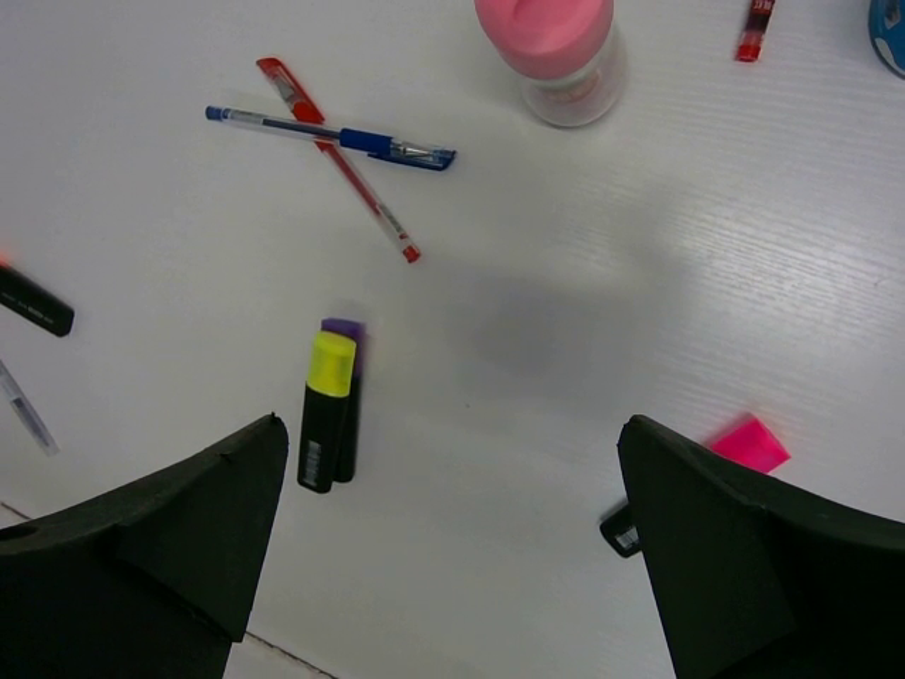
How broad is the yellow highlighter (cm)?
about 2.5 cm
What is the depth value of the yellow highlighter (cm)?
about 32.1 cm
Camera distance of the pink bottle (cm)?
about 16.9 cm
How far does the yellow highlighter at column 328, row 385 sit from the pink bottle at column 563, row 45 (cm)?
about 21.9 cm
